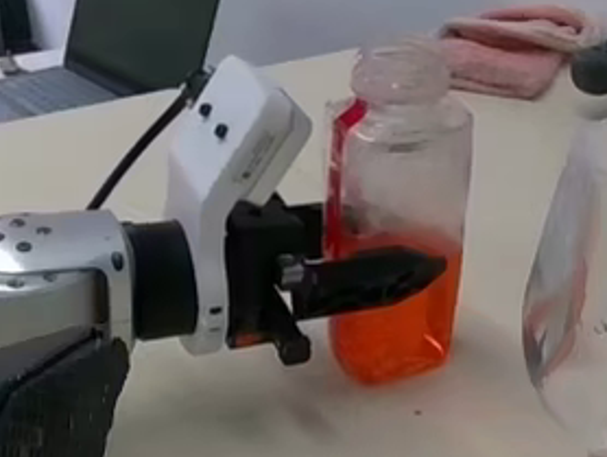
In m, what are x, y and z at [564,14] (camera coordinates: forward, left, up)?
(0.853, -0.259, 0.211)

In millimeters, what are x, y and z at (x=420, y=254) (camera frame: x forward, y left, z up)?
(374, -51, -12)

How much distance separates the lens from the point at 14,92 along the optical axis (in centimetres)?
109.2

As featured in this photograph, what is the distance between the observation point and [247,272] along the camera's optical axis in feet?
1.15

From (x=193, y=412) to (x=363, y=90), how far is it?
0.536ft

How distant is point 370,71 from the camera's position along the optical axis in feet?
1.11

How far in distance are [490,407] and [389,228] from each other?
10.1cm

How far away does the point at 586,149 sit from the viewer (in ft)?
0.76

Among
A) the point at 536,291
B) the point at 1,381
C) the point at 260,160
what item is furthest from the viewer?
the point at 260,160

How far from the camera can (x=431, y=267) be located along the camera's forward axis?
14.92 inches

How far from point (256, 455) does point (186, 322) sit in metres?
0.07

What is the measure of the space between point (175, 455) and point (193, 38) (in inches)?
30.07

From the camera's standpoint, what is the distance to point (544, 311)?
0.801 feet

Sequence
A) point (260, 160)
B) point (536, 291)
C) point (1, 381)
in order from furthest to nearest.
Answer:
1. point (260, 160)
2. point (536, 291)
3. point (1, 381)

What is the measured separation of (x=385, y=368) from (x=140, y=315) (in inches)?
4.88

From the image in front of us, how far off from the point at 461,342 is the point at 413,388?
1.84 inches

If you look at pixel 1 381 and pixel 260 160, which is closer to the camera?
pixel 1 381

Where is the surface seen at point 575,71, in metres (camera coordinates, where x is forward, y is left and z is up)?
(0.714, -0.227, 0.130)

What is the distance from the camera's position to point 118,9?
1120 millimetres

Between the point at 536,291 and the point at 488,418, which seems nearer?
the point at 536,291

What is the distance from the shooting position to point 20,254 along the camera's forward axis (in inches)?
12.47

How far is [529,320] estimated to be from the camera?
0.25 metres
